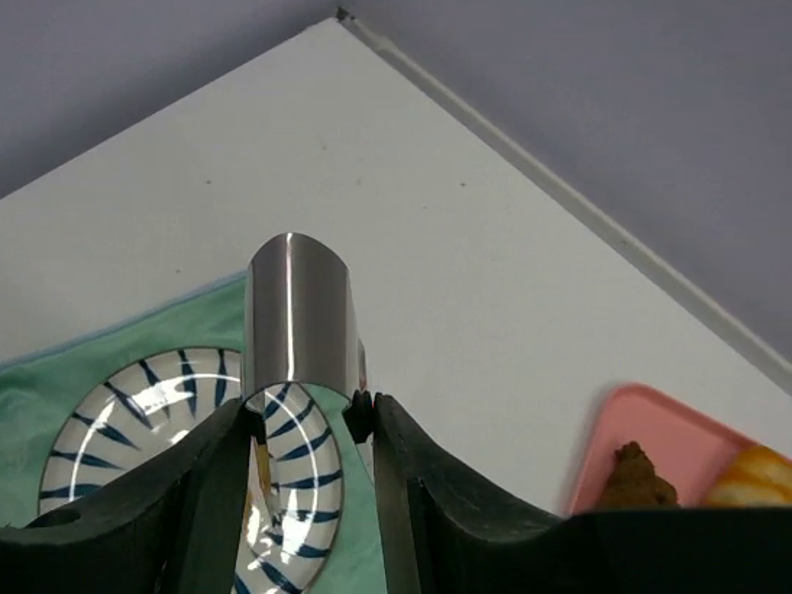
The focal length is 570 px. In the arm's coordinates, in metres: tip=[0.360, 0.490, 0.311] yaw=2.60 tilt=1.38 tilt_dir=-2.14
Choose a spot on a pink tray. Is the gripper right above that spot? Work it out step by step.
Pink tray: at (691, 446)
Spot straight below the gripper: (311, 408)
Gap right in the picture ≈ 0.325 m
Gap up in the picture ≈ 0.084 m, ignoring height (the point only appears below the landing spot because of the viewpoint)
Picture right, in the arm's axes = (cos(yaw), sin(yaw)) = (cos(2.60), sin(2.60)) = (-0.857, 0.516)
Picture up, in the arm's axes = (-sin(yaw), cos(yaw)) = (-0.516, -0.857)
Move = gap right × picture right + gap up × picture up = 0.325 × (-0.857, 0.516) + 0.084 × (-0.516, -0.857) = (-0.322, 0.096) m
Target = tip + move = (0.360, 0.490) + (-0.322, 0.096) = (0.038, 0.586) m
Distance to move = √((-0.322)² + 0.096²) = 0.336 m
Lined up (within 0.02 m)? 0.336 ≥ 0.02, so no
